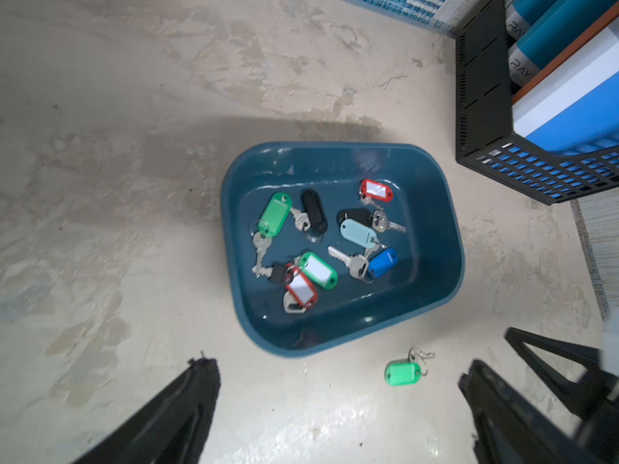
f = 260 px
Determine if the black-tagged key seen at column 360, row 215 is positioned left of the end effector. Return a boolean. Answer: False
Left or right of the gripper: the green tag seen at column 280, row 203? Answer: The answer is left.
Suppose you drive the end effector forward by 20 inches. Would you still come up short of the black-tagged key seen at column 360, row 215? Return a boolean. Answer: False
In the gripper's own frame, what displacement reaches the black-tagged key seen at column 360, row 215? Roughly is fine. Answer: Move 2 centimeters to the right, 4 centimeters down and 22 centimeters forward.
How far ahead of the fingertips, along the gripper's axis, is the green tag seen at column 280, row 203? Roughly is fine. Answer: About 19 centimeters, forward only.
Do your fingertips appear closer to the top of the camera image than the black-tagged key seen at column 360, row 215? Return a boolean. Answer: False.
